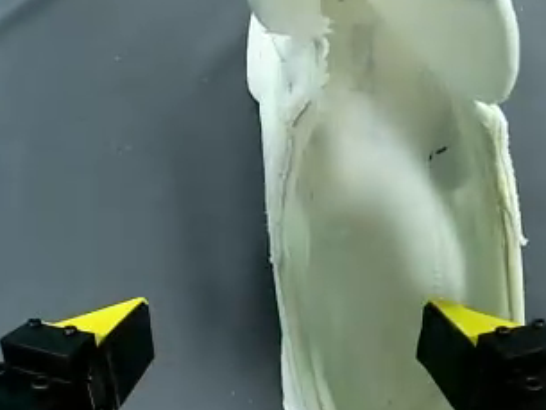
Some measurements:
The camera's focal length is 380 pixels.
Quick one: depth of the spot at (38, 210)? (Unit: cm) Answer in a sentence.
The range from the camera to the spot at (38, 210) is 20.6 centimeters.

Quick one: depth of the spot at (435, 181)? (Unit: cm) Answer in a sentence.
The range from the camera to the spot at (435, 181) is 13.4 centimeters.

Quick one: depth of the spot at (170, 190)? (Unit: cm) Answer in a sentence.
The range from the camera to the spot at (170, 190) is 20.1 centimeters.

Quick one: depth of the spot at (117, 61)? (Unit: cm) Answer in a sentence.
The range from the camera to the spot at (117, 61) is 21.9 centimeters.

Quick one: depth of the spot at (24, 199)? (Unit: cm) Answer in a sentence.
The range from the camera to the spot at (24, 199) is 20.9 centimeters.

